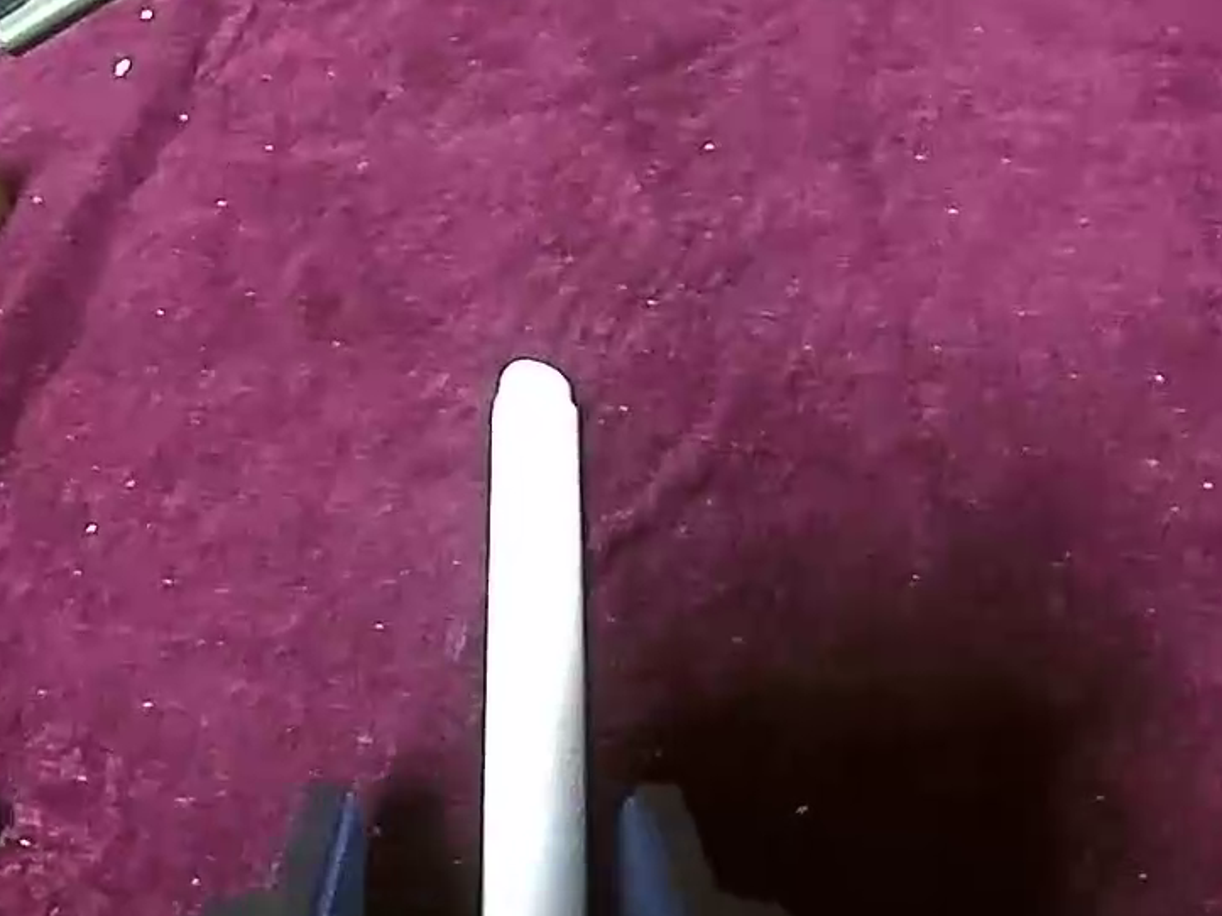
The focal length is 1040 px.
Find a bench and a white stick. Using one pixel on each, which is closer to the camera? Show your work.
Bench: at (1089, 141), depth ≈ 16.7 cm
White stick: at (533, 734), depth ≈ 12.9 cm
Compare the depths: 12.9 < 16.7
Closer: white stick
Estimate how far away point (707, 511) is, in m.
0.151
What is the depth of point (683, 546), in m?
0.149
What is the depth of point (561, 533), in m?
0.145
